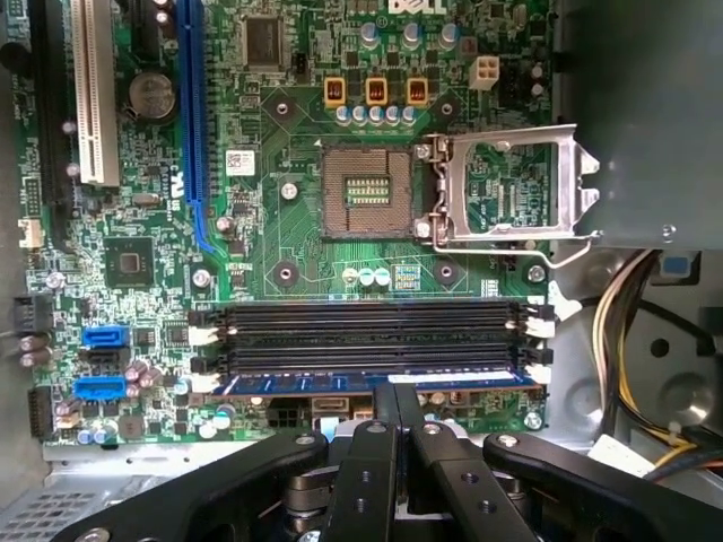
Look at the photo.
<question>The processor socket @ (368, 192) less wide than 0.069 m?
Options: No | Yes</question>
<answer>Yes</answer>
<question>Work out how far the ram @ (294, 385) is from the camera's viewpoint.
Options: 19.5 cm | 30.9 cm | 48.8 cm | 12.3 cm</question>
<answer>19.5 cm</answer>
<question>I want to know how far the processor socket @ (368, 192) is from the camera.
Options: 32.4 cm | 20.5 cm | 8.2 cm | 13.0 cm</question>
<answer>20.5 cm</answer>
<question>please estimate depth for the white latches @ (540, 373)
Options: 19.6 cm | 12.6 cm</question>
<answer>19.6 cm</answer>
